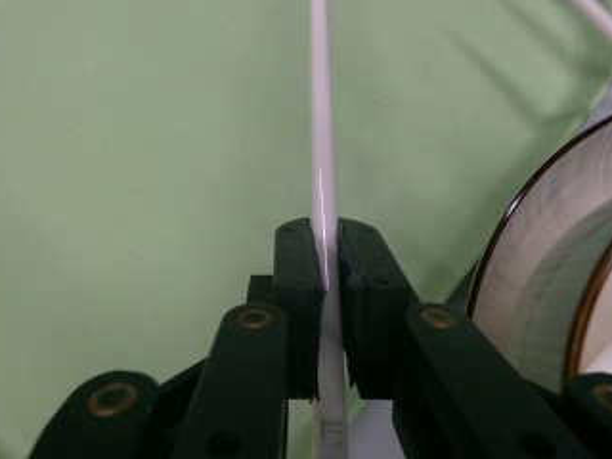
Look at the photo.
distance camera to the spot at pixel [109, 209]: 14.6 cm
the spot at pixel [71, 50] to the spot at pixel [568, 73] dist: 18.6 cm
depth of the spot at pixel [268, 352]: 6.1 cm
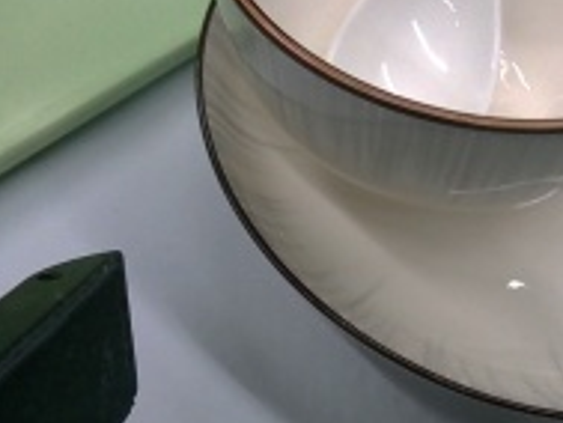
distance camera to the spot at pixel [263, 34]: 11.5 cm
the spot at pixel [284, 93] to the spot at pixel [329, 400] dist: 7.2 cm
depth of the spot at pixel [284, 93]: 12.4 cm
